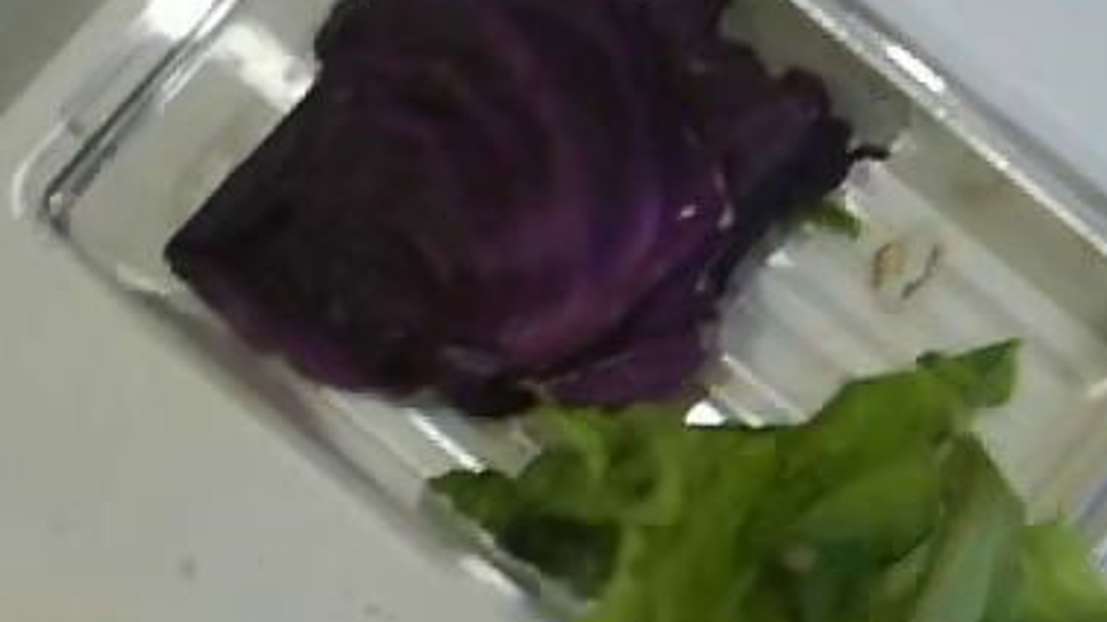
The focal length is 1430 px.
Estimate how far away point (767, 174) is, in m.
0.292
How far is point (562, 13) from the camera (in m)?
0.288
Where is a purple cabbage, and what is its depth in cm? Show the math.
Pixel: (524, 177)
Edges: (318, 42), (708, 334)
Span in the image = √((708 - 318)² + (334 - 42)²) = 487 px
Actual span ≈ 10.4 cm
Distance from the camera = focal length · actual span / span in the image = 1430 · 10.4 / 487 = 30.5 cm
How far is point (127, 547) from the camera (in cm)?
31.6
